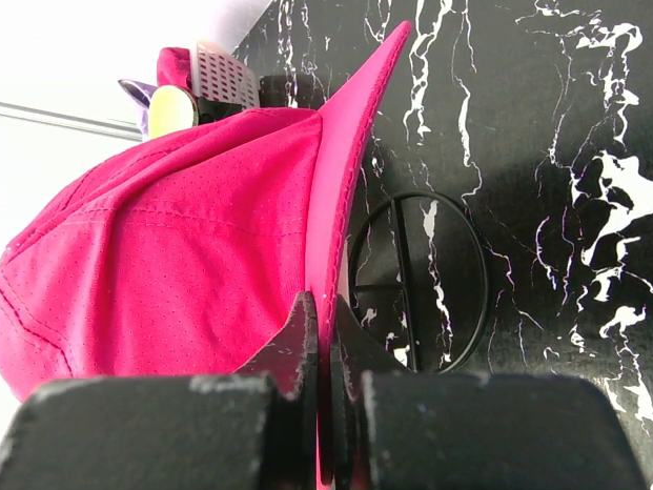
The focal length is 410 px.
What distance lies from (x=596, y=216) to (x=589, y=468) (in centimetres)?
22.0

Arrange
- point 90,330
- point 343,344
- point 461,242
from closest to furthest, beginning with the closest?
1. point 343,344
2. point 90,330
3. point 461,242

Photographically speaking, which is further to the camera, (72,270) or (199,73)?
(199,73)

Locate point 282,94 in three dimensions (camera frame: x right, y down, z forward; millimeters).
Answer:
(-54, -186, 508)

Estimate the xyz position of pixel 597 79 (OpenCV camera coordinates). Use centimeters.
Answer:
(14.2, -8.7, 21.3)

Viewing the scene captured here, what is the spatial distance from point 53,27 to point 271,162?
599 mm

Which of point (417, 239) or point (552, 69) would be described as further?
point (417, 239)

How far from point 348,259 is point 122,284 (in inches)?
9.50

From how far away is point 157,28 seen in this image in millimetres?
588

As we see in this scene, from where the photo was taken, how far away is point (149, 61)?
2.181 ft

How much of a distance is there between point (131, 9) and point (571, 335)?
628 millimetres

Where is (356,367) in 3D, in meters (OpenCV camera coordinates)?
(0.006, 0.024, 0.081)

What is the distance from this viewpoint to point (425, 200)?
0.307 metres

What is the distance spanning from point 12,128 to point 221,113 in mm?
619

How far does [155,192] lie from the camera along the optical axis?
0.541 ft

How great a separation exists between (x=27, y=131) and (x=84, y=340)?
0.841 m

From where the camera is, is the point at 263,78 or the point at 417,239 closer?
the point at 417,239

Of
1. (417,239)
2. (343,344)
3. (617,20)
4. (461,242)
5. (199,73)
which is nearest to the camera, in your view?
(343,344)

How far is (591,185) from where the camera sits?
0.213 metres

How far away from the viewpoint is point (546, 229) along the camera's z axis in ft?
0.757

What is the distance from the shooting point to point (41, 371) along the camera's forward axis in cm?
15.5

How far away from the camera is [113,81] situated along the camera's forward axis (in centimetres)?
71.6

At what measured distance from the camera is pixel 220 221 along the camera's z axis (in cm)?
16.9
